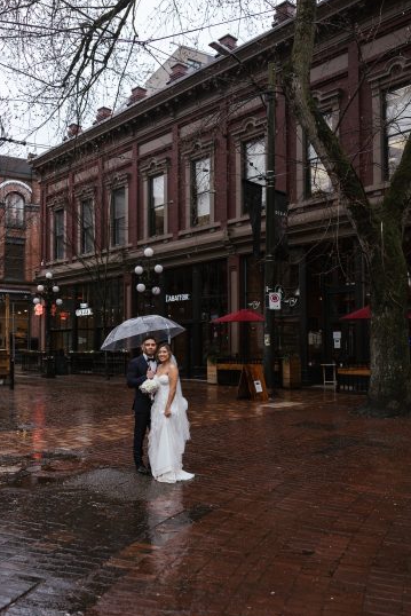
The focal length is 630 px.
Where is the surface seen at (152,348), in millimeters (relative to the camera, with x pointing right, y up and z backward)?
(-639, -492, -7652)

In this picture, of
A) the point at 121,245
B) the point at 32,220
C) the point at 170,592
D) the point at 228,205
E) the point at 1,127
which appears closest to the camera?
the point at 170,592

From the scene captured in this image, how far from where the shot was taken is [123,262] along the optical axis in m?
28.6

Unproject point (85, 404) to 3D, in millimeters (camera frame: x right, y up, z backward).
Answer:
(-2984, -2399, -15681)

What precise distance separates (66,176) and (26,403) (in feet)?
64.9

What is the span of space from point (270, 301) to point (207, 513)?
35.0 feet

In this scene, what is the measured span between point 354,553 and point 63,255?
3114cm

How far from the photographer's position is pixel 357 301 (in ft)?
63.4

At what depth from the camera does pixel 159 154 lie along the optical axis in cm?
2717

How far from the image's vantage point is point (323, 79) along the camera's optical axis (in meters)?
20.4

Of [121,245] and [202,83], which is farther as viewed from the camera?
[121,245]

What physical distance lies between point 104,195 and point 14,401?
1540 centimetres

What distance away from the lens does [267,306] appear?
1648 centimetres

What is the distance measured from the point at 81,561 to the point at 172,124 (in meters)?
23.8

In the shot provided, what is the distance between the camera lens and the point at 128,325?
28.0 ft

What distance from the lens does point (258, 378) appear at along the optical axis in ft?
53.4

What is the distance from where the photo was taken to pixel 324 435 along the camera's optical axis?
10.4 meters

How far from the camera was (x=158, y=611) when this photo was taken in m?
3.80

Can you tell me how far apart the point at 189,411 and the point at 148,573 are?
9466 millimetres

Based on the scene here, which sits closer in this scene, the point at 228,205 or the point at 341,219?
the point at 341,219

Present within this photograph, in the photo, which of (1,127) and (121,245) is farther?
(121,245)

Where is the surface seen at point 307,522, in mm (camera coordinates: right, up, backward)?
(902, -1899, -5627)

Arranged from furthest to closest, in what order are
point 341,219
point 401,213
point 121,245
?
point 121,245
point 341,219
point 401,213
